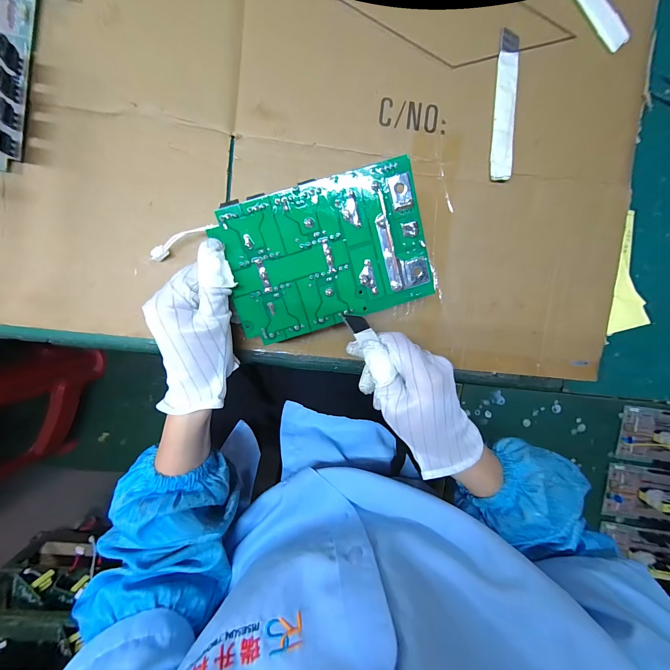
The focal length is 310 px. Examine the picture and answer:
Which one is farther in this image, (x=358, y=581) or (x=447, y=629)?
(x=358, y=581)

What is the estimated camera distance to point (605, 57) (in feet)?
0.994

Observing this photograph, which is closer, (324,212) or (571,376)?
(324,212)

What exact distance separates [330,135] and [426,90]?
0.102 m

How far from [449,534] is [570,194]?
0.337 m

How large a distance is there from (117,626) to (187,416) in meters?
0.170

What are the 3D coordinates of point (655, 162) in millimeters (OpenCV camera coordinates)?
(337, -181, 322)

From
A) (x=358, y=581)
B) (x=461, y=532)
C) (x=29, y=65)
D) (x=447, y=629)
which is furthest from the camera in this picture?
(x=29, y=65)

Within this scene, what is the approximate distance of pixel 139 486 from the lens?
268mm

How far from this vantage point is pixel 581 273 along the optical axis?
319 mm

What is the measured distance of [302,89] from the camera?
0.943 ft

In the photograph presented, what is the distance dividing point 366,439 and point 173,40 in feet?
1.538

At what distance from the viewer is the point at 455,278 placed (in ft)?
1.020

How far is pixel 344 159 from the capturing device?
11.63 inches

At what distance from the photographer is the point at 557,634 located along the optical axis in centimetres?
17.0

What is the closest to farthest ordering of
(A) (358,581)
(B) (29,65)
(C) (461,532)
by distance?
1. (A) (358,581)
2. (C) (461,532)
3. (B) (29,65)

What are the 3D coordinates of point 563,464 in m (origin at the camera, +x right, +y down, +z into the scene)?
(0.235, 0.133, 0.315)

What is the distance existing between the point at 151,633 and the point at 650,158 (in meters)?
0.636

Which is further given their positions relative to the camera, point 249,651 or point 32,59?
point 32,59

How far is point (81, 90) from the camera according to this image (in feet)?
0.891

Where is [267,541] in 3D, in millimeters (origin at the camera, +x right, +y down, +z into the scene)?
(-70, 212, 315)

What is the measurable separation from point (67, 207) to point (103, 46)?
0.145 meters

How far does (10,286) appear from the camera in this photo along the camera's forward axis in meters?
0.281
